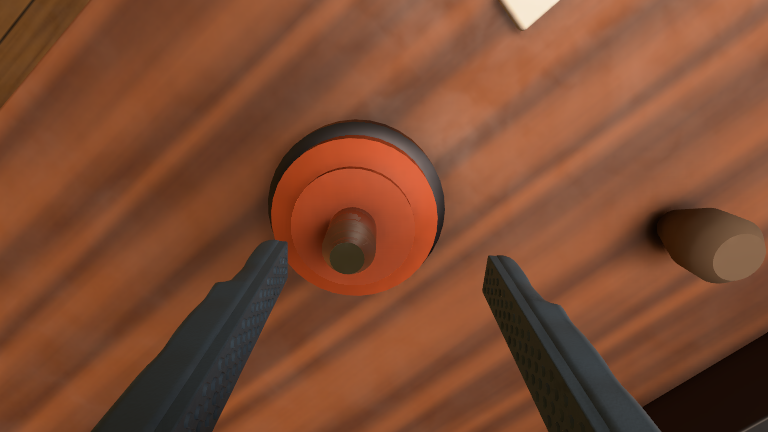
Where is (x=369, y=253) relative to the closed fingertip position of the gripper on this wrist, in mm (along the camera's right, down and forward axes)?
(-8, -3, 25)

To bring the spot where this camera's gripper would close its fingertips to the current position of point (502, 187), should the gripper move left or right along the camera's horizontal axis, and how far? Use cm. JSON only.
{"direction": "right", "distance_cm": 7.6}

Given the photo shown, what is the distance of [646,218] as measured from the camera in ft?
0.887

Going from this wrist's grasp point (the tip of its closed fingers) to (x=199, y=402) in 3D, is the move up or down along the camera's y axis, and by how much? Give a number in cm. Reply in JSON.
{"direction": "down", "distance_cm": 1.9}

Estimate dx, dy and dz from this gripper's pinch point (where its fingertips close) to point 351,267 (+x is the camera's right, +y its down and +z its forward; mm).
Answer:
(-16, 3, 20)

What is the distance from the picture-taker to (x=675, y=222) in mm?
247

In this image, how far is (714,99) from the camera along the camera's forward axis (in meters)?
0.246

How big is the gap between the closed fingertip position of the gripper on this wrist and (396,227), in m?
0.056

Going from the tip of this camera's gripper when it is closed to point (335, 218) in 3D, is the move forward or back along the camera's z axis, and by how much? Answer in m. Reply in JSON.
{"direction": "forward", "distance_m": 0.040}

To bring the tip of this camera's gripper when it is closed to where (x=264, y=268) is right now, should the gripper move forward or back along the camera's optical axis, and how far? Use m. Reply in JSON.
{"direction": "back", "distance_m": 0.028}

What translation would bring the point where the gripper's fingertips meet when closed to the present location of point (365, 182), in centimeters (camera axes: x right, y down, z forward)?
(-1.1, -3.8, 4.6)

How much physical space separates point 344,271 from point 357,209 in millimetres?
40

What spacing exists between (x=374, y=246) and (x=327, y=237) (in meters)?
0.023

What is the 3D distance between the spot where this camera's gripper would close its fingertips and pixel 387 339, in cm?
15.0

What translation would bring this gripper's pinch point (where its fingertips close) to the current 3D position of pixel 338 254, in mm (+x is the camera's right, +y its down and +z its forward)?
(-22, -3, 18)

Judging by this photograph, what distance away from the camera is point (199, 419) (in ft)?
0.282

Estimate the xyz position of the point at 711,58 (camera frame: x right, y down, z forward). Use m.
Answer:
(0.194, -0.093, 0.239)

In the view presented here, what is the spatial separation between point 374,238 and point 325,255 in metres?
0.025

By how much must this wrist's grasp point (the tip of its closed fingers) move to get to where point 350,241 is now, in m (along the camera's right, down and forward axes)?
(-0.016, -0.009, 0.017)

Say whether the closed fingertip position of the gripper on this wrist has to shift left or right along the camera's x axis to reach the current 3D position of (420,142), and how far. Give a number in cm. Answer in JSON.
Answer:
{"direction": "right", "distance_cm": 2.2}
